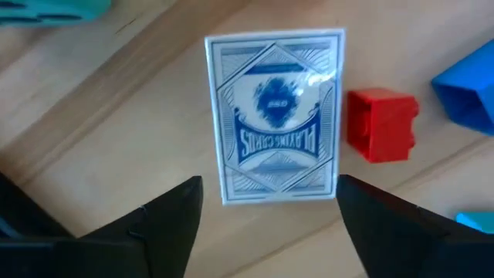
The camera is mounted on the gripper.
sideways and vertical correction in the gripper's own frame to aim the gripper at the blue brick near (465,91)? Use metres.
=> 0.099 metres right / 0.037 metres up.
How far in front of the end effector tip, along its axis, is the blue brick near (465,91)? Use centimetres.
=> Approximately 2.9 centimetres.
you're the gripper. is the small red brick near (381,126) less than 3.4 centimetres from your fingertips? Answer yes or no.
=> No.
